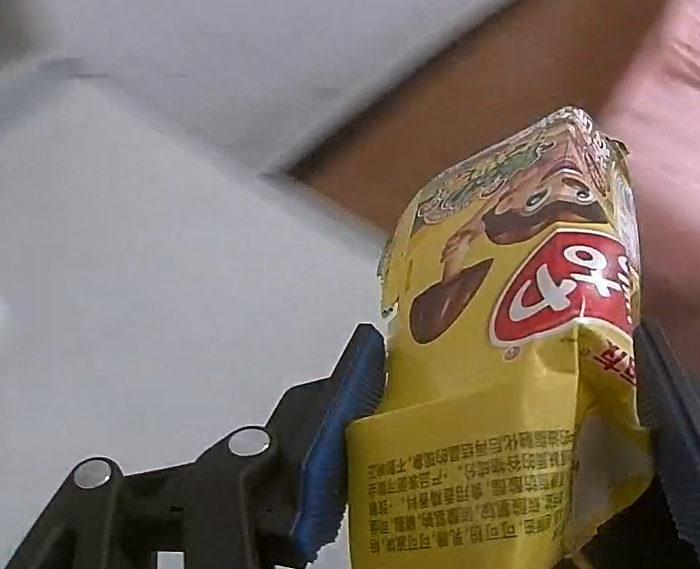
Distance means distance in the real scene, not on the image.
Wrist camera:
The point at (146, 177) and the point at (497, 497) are 28 centimetres apart.
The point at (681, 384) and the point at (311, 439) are 6 centimetres apart.
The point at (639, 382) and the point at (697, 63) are 94 centimetres apart.
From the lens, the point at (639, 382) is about 9 centimetres away.
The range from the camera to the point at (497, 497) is 8 centimetres.
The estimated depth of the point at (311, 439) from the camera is 9 centimetres.
